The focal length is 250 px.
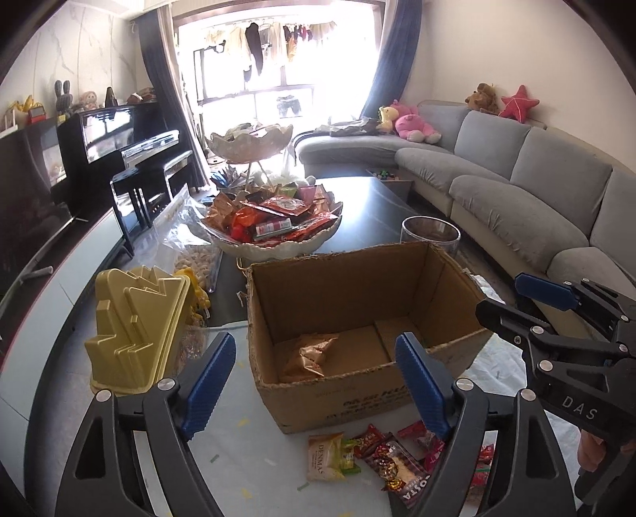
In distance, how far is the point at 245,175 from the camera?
0.779 metres

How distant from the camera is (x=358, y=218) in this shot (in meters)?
0.658

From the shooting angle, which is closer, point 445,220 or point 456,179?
point 456,179

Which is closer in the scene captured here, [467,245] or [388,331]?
[388,331]

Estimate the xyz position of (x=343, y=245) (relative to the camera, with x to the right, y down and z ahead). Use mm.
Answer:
(65, -58, 558)

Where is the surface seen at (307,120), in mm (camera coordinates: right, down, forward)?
(-125, -2495, 3522)

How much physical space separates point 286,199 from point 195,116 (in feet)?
12.303

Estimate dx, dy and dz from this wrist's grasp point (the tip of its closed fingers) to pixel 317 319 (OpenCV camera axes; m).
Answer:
(0.004, 0.032, 0.195)

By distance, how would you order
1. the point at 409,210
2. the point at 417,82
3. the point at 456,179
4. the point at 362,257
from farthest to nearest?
the point at 417,82
the point at 456,179
the point at 409,210
the point at 362,257

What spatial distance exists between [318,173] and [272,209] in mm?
1412

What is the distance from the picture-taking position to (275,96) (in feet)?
10.594

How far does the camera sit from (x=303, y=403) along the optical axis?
0.174m

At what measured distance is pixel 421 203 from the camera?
1.653 meters

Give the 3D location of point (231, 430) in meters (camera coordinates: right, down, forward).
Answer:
(-0.104, 0.199, 0.244)

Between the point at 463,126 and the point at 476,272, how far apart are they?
1.332 meters

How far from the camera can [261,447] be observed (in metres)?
0.229

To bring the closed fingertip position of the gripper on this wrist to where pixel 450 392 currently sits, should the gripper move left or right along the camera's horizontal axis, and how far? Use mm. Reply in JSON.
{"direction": "right", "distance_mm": 49}

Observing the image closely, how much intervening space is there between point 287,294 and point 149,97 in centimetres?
265.2

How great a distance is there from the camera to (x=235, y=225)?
0.446 metres

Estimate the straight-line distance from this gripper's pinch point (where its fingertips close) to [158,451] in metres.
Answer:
0.099

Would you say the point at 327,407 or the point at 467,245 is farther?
the point at 467,245

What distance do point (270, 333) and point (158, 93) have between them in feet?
8.762

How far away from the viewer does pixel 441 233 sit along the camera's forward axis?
0.363 meters

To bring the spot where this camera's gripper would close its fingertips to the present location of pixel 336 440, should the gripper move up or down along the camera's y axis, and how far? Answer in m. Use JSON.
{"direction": "down", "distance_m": 0.145}

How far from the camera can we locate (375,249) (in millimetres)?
276

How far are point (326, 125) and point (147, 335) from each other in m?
2.121

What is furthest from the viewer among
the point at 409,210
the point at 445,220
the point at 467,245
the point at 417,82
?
the point at 417,82
